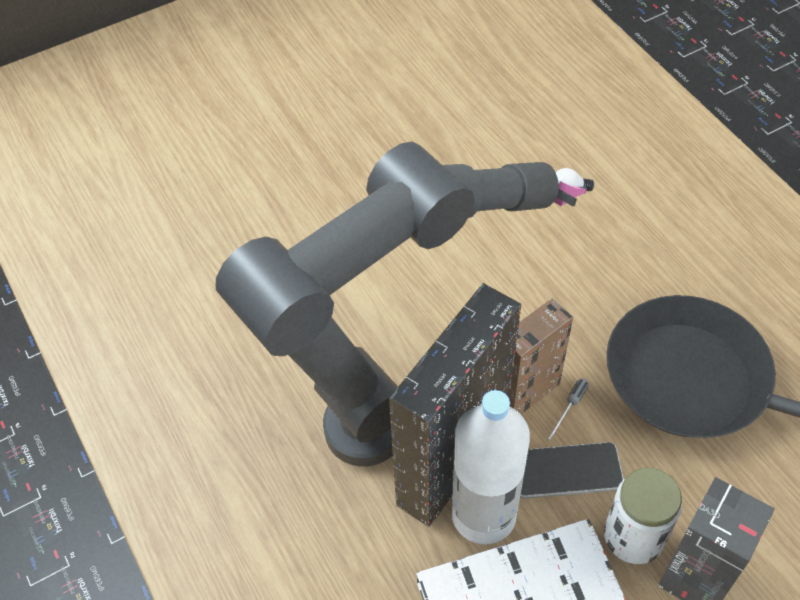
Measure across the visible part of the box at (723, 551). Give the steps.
Physical size ≈ 7.3 cm
Edges: (686, 532), (746, 563)
Size in pixels = √((746 − 686)² + (563 − 532)²) = 68 px
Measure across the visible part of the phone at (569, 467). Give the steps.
Physical size ≈ 7.1 cm
Edges: (568, 445), (572, 494)
Size in pixels = √((572 − 568)² + (494 − 445)²) = 49 px
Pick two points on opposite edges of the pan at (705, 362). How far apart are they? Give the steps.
Physical size ≈ 23.3 cm
Edges: (613, 384), (768, 348)
Size in pixels = √((768 − 613)² + (384 − 348)²) = 159 px
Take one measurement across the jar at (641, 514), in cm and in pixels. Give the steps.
Physical size ≈ 7.7 cm
Edges: (613, 501), (672, 529)
Size in pixels = √((672 − 613)² + (529 − 501)²) = 65 px
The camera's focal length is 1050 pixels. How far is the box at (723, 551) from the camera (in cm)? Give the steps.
Depth = focal length × physical size / size in pixels = 1050 × 7.3 / 68 = 112.7 cm
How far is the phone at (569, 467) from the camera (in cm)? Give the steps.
Depth = focal length × physical size / size in pixels = 1050 × 7.1 / 49 = 152.1 cm
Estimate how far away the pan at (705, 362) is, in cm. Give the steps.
Depth = focal length × physical size / size in pixels = 1050 × 23.3 / 159 = 153.9 cm
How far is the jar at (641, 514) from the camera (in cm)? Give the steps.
Depth = focal length × physical size / size in pixels = 1050 × 7.7 / 65 = 124.4 cm
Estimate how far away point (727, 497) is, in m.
1.224
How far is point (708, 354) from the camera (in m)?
1.561
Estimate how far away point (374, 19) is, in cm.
201.1
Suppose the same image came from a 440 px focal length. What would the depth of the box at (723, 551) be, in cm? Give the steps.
Depth = focal length × physical size / size in pixels = 440 × 7.3 / 68 = 47.2 cm
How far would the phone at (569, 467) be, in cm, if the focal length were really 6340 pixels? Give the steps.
Depth = focal length × physical size / size in pixels = 6340 × 7.1 / 49 = 918.7 cm
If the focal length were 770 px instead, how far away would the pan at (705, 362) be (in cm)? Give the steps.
Depth = focal length × physical size / size in pixels = 770 × 23.3 / 159 = 112.8 cm
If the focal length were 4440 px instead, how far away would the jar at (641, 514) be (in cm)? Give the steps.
Depth = focal length × physical size / size in pixels = 4440 × 7.7 / 65 = 526.0 cm
